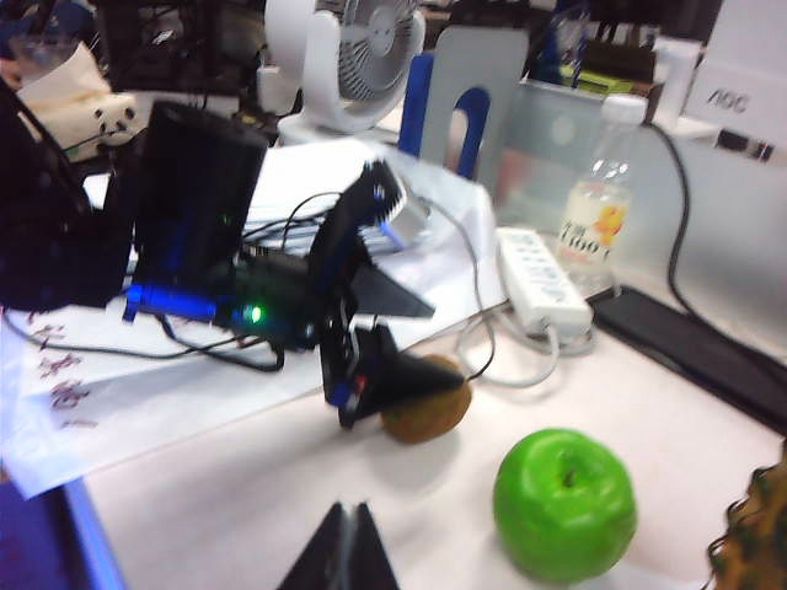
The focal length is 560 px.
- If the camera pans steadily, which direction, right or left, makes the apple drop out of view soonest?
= left
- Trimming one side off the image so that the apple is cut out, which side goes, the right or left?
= right
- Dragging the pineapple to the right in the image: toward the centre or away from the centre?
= away from the centre
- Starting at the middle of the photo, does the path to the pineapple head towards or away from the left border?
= away from
